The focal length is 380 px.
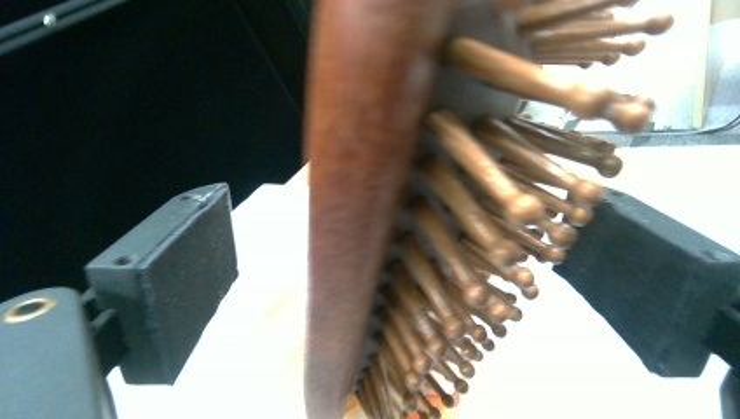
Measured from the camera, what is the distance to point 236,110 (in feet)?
3.791

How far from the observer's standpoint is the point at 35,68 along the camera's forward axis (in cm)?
84.0

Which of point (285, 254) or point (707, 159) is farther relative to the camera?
point (285, 254)

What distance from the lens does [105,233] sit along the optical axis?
3.375 ft

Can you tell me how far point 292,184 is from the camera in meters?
0.507

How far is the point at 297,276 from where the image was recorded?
347 mm

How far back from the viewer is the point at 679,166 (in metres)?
0.281

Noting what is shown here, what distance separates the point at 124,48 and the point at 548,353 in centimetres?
112.8

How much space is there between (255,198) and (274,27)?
0.771 meters

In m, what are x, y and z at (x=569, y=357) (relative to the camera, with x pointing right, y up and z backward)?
(0.104, -0.076, -0.195)

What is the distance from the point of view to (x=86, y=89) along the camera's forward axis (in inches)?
35.93

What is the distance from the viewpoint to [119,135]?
985 millimetres

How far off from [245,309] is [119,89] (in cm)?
90.1

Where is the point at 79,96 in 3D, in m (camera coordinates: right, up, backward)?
(-0.698, 0.270, -0.906)

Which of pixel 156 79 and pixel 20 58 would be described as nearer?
pixel 20 58

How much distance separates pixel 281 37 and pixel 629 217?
118.2cm

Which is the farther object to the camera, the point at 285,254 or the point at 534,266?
the point at 285,254

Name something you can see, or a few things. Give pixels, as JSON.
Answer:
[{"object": "brush", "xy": [367, 217]}]
